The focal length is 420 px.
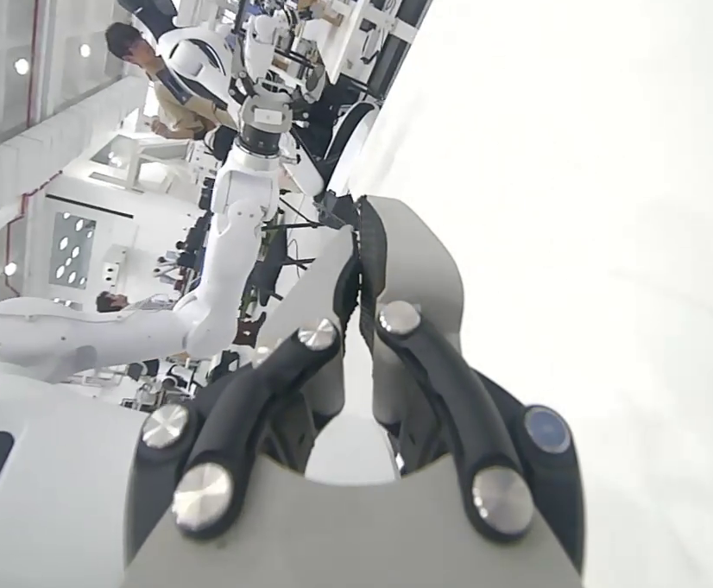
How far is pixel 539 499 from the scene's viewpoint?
69mm

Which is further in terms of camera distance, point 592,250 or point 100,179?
point 100,179

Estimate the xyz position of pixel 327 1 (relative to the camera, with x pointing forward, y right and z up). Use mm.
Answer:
(1441, -112, 1233)

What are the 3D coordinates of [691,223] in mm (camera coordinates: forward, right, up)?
(210, 190, 42)

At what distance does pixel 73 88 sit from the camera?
512.7 centimetres

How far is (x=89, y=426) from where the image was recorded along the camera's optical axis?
1.549 feet

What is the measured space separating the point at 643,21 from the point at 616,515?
0.320 meters

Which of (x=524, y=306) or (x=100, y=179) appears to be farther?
(x=100, y=179)

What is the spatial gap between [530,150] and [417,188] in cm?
19.0

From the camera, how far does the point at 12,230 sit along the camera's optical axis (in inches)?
202.22

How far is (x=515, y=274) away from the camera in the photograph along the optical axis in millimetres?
323

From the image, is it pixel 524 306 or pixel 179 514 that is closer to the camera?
pixel 179 514

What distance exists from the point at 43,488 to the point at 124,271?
20.314ft

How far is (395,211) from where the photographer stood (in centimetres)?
11.4

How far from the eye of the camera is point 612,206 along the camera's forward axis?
9.93 inches

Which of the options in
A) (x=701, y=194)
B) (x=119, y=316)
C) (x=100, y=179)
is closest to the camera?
(x=701, y=194)

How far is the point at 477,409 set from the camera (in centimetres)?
7.3

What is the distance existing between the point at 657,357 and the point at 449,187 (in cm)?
27.4

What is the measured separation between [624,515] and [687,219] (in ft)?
0.542

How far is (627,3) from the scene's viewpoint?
257mm

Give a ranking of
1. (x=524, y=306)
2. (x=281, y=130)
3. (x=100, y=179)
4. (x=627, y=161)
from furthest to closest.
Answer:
(x=100, y=179), (x=281, y=130), (x=524, y=306), (x=627, y=161)

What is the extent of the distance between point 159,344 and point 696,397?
28.97 inches

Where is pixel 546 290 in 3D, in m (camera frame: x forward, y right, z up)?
(0.292, 0.146, 0.006)
